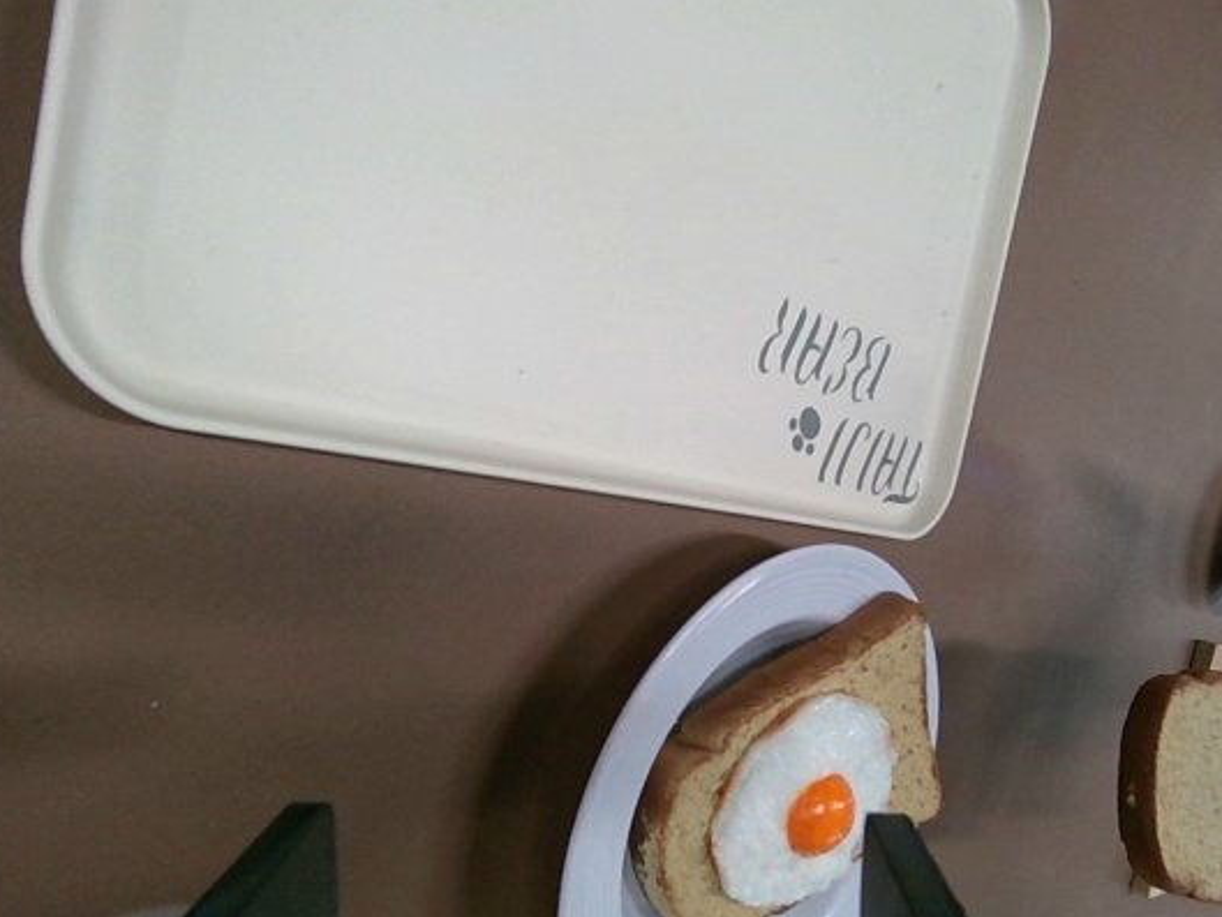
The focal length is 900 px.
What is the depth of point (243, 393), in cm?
21.7
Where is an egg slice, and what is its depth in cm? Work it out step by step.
Pixel: (816, 772)
Edge pixels: (744, 902), (859, 701)
Apparent span = sqrt((859 - 744)**2 + (902 - 701)**2) = 232 px
True span ~ 8.9 cm
Depth = focal length * true span / apparent span = 900 * 8.9 / 232 = 34.5 cm
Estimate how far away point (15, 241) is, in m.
0.18
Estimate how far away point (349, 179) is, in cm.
22.4
